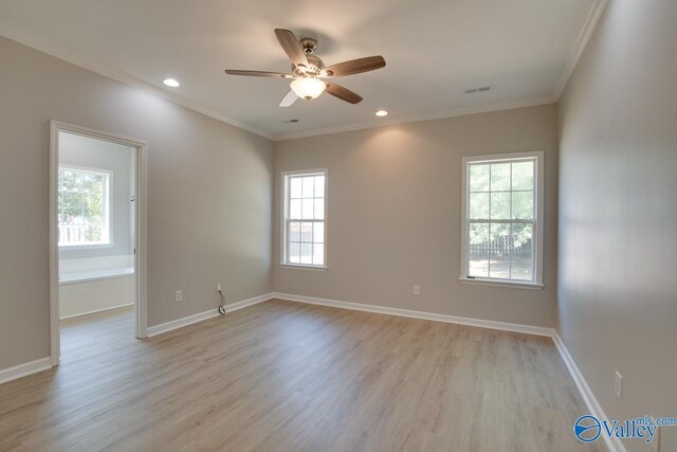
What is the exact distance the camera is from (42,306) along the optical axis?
2.71 metres

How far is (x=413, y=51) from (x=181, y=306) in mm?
3841

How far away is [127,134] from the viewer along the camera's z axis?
331 cm

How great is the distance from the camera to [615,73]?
190cm

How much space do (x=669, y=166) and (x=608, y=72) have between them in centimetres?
107

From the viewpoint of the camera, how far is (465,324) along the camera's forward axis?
13.4 ft

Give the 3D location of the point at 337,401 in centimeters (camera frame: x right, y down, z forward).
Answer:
(0, 130, 232)

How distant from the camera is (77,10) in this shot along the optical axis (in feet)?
7.41

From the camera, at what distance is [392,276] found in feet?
14.9

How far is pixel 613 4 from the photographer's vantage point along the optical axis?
1.96 meters

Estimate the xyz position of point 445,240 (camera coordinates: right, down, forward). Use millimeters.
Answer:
(1434, 198, 4191)

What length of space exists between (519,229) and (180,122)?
14.4 feet

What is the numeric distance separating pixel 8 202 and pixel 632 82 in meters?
4.33

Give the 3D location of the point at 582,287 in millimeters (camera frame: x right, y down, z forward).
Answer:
(1984, 499, 2553)

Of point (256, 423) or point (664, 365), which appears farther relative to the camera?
point (256, 423)

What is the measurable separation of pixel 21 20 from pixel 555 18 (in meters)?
3.99

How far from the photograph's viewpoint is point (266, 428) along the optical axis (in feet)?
6.59

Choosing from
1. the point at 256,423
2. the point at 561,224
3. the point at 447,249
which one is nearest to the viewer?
the point at 256,423

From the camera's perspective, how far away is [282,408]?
2.23 m

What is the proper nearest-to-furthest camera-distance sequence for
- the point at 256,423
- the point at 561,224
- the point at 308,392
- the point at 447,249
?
the point at 256,423
the point at 308,392
the point at 561,224
the point at 447,249

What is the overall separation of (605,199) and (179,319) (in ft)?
14.3

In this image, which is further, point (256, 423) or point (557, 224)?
point (557, 224)
